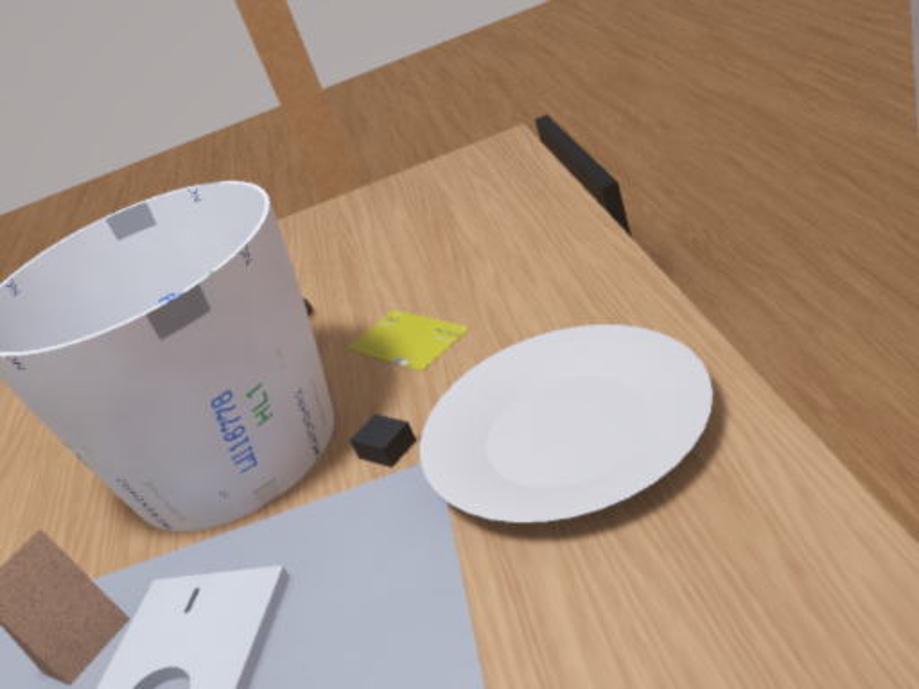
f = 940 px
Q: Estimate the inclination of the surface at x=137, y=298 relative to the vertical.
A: 8 deg.
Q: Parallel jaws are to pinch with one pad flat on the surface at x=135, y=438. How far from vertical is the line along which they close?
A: 82 deg.
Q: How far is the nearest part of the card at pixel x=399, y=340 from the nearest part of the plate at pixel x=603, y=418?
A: 59 mm.
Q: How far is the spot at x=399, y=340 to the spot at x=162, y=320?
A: 237 mm.
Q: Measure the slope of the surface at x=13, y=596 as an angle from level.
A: 69 deg.
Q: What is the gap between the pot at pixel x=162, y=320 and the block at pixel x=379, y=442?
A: 27 mm.
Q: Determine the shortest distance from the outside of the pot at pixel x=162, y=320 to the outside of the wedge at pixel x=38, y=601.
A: 51 mm.
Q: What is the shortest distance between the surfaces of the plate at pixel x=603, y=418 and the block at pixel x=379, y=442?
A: 14 mm.
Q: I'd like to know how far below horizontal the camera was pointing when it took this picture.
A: 31 deg.
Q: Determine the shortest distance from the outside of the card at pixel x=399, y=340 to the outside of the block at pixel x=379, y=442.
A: 65 mm.
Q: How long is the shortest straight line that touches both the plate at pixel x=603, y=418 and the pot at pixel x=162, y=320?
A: 77 mm.
